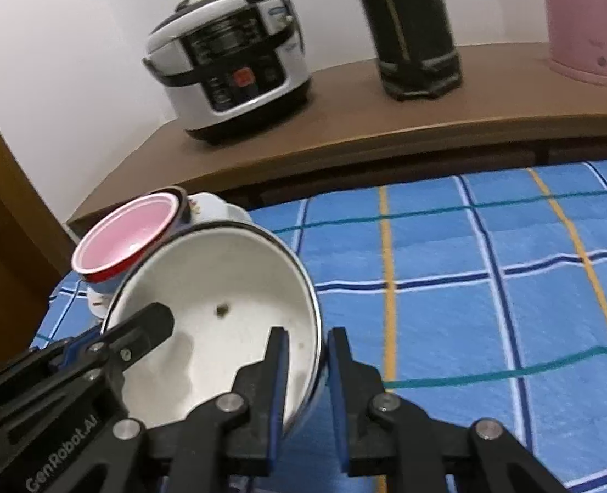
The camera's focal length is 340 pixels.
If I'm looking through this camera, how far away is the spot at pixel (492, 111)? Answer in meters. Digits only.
0.302
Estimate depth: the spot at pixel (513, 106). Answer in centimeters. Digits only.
29.8
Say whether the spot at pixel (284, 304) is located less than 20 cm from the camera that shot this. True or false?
True
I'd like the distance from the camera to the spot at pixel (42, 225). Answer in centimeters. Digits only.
44.2
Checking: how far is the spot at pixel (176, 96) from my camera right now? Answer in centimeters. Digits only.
40.7
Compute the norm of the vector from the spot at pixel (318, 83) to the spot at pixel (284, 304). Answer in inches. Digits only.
20.6
